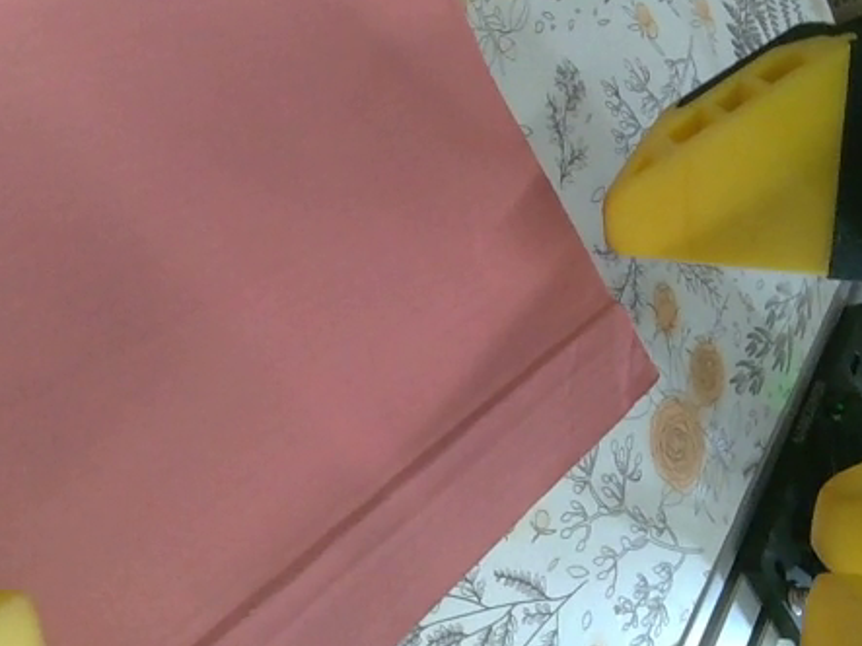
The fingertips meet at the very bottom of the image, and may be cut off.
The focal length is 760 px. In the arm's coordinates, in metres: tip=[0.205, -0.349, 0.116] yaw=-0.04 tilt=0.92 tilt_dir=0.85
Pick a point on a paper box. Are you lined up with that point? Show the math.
Paper box: pixel (164, 261)
Spot straight below the gripper: (184, 581)
Error right in the image ≈ -0.006 m
Error up in the image ≈ 0.066 m
Image right, in the arm's axes = (cos(yaw), sin(yaw)) = (cos(-0.04), sin(-0.04)) = (0.999, -0.040)
Image up, in the arm's axes = (-sin(yaw), cos(yaw)) = (0.040, 0.999)
Move = error right * image right + error up * image up = -0.006 * (0.999, -0.040) + 0.066 * (0.040, 0.999) = (-0.003, 0.066) m
New position = tip + move = (0.205, -0.349) + (-0.003, 0.066) = (0.202, -0.283) m
Distance to move = sqrt((-0.003)^2 + 0.066^2) = 0.066 m
Lined up (within 0.02 m)? 0.066 >= 0.02, so no
